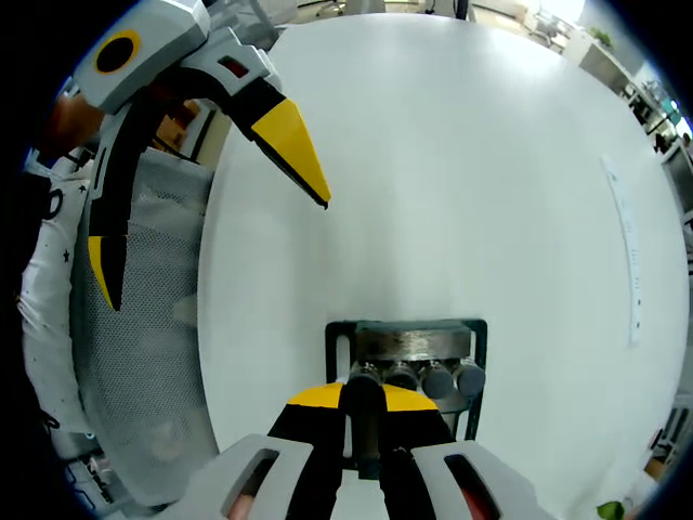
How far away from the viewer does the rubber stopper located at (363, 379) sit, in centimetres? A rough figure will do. 12
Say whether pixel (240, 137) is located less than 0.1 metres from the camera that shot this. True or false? False.
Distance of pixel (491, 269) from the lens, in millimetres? 183
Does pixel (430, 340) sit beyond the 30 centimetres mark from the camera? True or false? False.
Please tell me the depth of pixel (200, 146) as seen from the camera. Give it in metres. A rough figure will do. 1.17
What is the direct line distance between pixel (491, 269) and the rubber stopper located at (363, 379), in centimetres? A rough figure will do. 15
